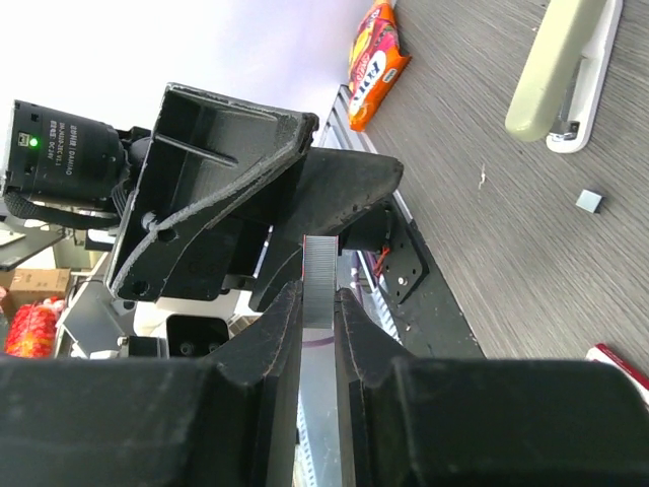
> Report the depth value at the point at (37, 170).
approximately 21.3 centimetres
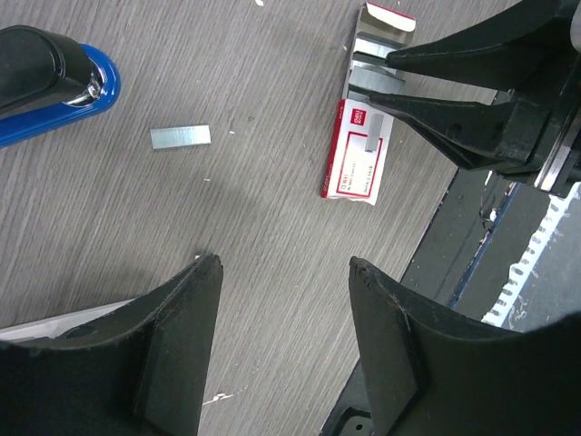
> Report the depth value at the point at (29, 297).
approximately 21.9 centimetres
